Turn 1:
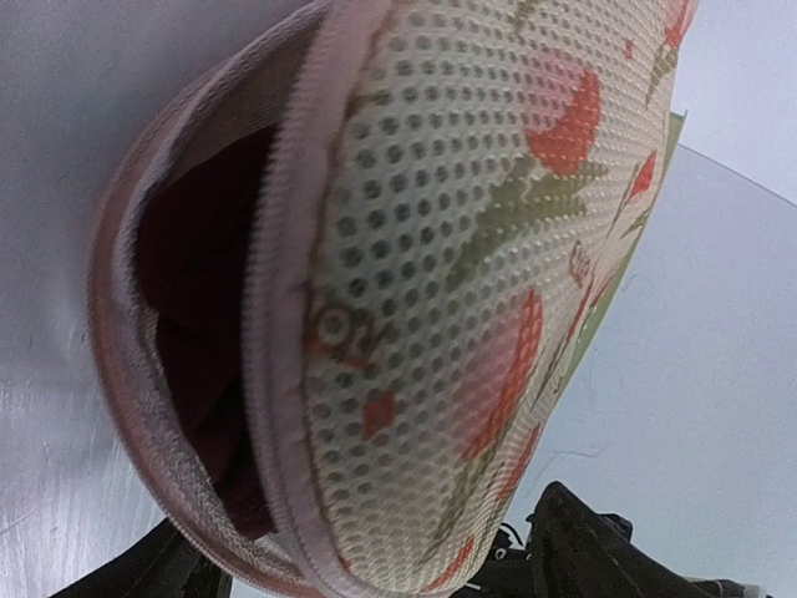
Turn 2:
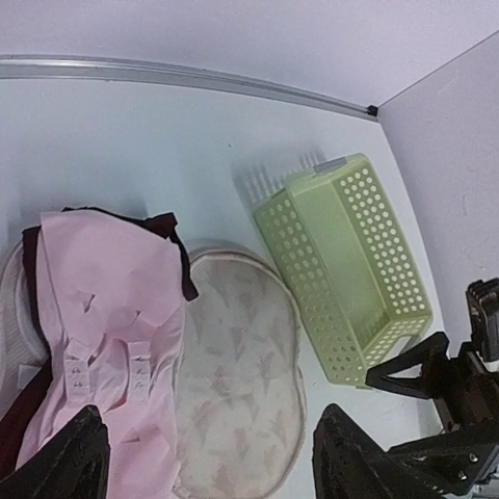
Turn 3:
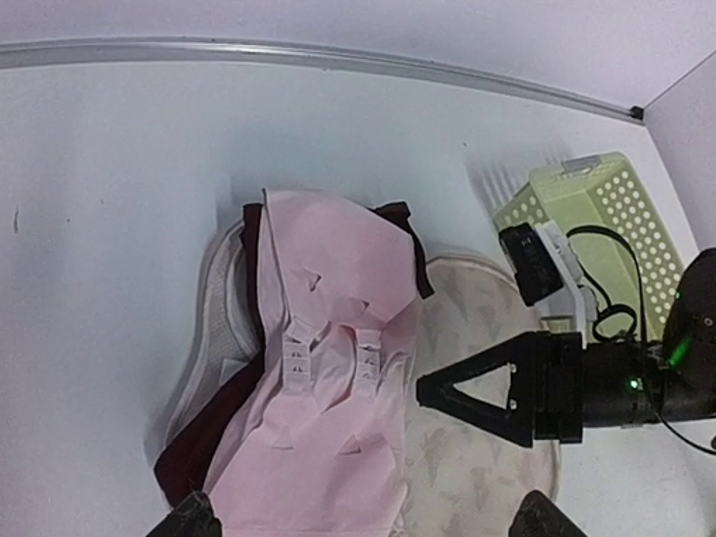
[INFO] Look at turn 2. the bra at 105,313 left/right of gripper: Left
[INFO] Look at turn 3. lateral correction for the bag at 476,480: Right
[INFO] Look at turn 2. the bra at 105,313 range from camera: 11.1 inches
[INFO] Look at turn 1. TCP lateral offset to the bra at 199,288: 1.0 inches left
